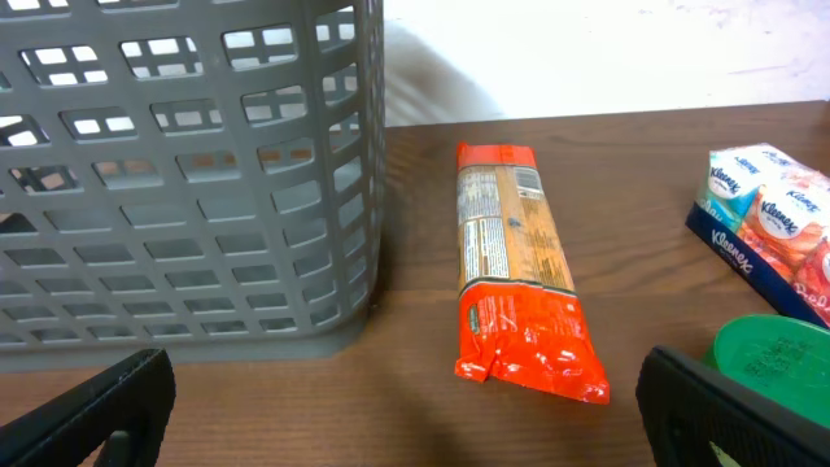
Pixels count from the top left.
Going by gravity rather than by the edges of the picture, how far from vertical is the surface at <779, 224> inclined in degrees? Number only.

3

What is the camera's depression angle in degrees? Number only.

37

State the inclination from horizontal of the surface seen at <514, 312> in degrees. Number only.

4

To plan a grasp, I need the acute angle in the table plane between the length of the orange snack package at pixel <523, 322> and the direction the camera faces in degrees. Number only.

8

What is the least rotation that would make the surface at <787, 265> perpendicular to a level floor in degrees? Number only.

1

